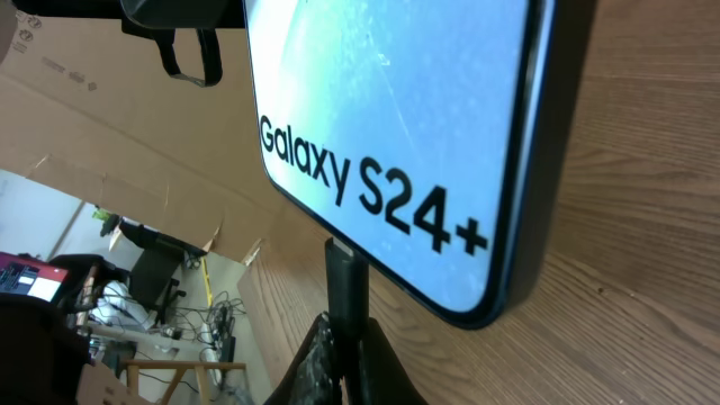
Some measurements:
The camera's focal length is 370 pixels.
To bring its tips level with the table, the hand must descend 31.5cm.
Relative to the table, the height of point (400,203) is 35.1cm.
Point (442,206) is 35.2cm above the table.
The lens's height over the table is 38.4cm.
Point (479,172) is 35.5cm above the table.
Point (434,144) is 35.6cm above the table.
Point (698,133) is 0.0cm above the table.
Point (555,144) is 35.3cm above the table.
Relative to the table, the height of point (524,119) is 35.8cm.
